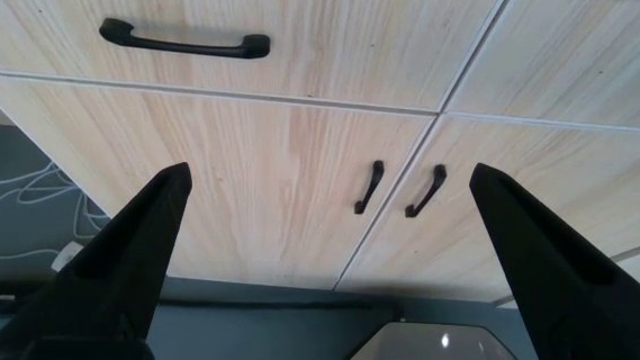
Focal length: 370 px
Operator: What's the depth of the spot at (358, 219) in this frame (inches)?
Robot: Somewhere near 22.0 inches.
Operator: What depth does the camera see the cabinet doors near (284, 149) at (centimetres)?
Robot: It's roughly 40.5 centimetres from the lens.
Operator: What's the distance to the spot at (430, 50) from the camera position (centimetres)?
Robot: The depth is 28.4 centimetres.
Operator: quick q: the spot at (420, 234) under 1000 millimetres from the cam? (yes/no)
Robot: Yes.
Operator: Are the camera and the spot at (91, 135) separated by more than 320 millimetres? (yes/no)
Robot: Yes.
